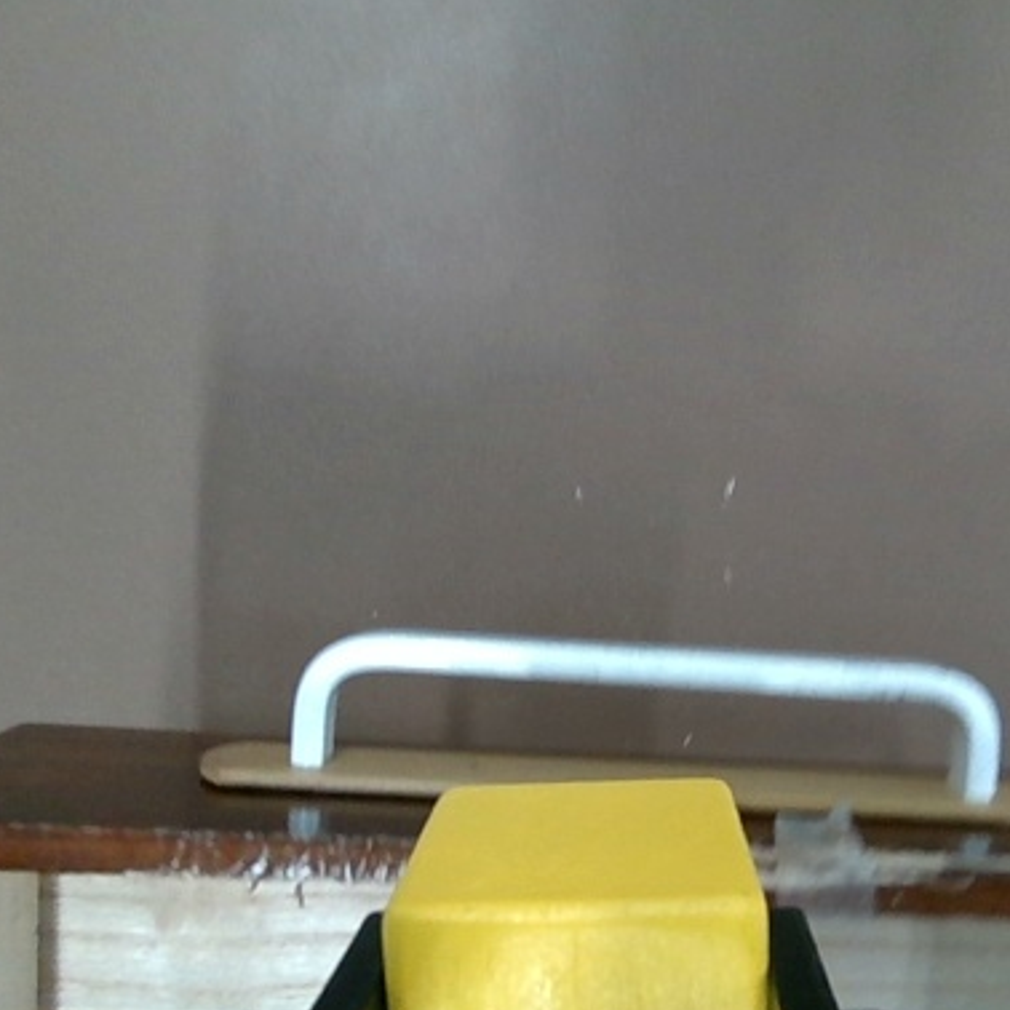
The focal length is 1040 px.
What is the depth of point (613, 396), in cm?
37.1
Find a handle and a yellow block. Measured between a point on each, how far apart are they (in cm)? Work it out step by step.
Handle: at (680, 669), depth ≈ 23.9 cm
Yellow block: at (573, 923), depth ≈ 13.3 cm
Difference across the image ≈ 2.9 cm
Depth difference = 23.9 - 13.3 = 10.6 cm
Total distance = sqrt(difference across the image^2 + depth difference^2) = sqrt(2.9^2 + 10.6^2) = 11.0 cm
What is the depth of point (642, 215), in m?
0.362
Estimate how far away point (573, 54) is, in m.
0.351
